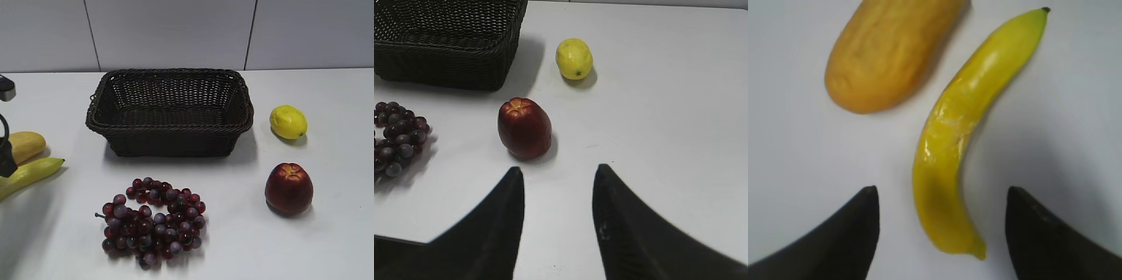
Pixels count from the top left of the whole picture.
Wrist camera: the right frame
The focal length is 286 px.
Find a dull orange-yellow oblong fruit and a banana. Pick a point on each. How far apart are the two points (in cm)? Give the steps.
Dull orange-yellow oblong fruit: at (888, 53), depth ~ 16.1 cm
Banana: at (952, 140), depth ~ 18.0 cm
Difference in the image plane ~ 6.2 cm
Depth difference = 18.0 - 16.1 = 1.9 cm
Total distance = sqrt(difference in the image plane**2 + depth difference**2) = sqrt(6.2**2 + 1.9**2) = 6.5 cm
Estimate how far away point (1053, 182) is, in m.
0.20
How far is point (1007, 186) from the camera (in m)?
0.20
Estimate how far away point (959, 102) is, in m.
0.18
